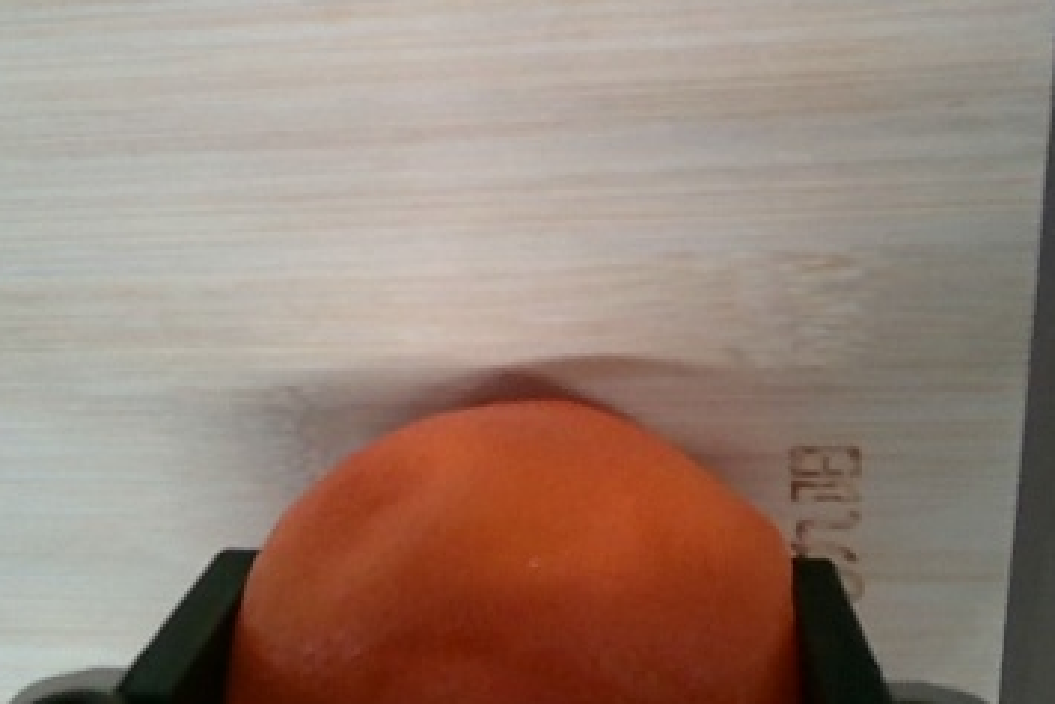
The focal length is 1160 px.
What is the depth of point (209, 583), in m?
0.14
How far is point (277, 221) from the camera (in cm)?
15.5
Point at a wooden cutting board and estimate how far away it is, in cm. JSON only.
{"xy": [84, 194], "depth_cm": 15.6}
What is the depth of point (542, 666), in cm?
11.9
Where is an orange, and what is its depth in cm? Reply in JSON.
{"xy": [512, 687], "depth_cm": 11.8}
